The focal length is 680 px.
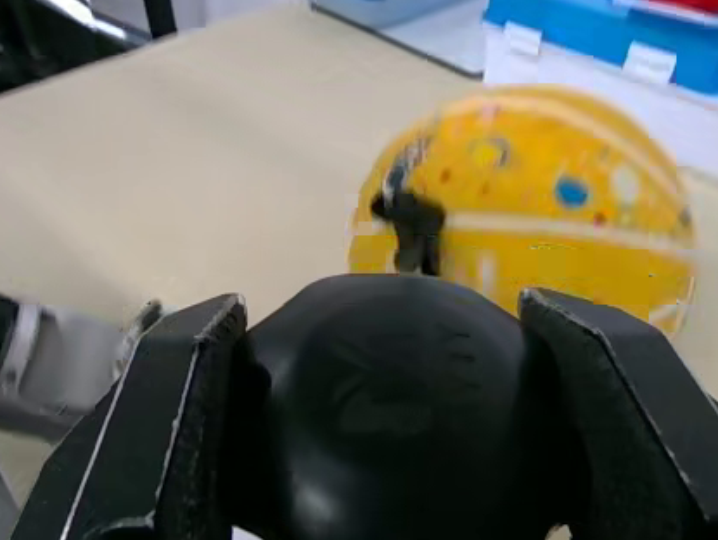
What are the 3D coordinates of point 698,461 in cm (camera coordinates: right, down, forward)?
(3.0, 1.7, 6.1)

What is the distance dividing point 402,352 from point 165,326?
2.9 cm

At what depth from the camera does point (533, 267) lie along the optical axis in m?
0.284

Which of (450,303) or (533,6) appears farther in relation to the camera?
(533,6)

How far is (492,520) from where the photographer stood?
0.233 feet

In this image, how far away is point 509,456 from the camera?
7.4 cm

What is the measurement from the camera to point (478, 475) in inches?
2.84

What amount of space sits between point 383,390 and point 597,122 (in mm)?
266

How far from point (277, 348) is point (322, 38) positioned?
0.750 metres

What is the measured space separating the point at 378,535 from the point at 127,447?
0.027 metres

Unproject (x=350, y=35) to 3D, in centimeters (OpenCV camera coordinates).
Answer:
(-1.1, -27.1, 78.5)

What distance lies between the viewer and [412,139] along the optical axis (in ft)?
1.099

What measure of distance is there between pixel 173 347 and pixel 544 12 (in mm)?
588

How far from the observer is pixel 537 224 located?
285mm

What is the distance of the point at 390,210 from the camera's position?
28.3 centimetres

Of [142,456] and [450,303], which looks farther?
[450,303]

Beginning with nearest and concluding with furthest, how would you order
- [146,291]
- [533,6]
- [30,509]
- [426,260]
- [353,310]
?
[30,509] < [353,310] < [426,260] < [146,291] < [533,6]

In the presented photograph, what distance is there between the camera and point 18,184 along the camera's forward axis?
1.894 feet

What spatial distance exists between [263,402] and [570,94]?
289 mm

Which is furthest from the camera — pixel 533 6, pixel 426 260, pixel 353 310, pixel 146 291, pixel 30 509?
pixel 533 6

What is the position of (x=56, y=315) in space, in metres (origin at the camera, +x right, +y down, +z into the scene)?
(-0.144, 0.022, 0.313)

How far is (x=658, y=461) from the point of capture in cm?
6.3

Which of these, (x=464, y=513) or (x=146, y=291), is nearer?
(x=464, y=513)
